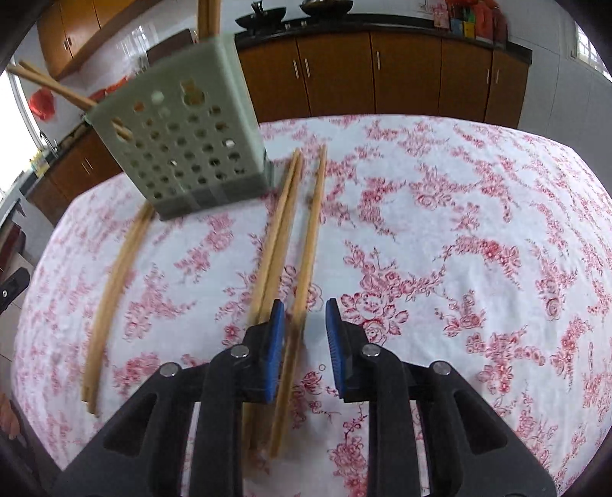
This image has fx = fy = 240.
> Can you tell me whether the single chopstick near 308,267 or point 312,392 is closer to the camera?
point 312,392
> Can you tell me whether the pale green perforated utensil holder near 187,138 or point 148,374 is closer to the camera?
point 148,374
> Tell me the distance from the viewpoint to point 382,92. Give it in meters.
1.053 m
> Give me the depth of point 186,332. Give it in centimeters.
13.8 cm
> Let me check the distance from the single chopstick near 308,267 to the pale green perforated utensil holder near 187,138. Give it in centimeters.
13.3 cm
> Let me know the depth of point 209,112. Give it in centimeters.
13.7 cm
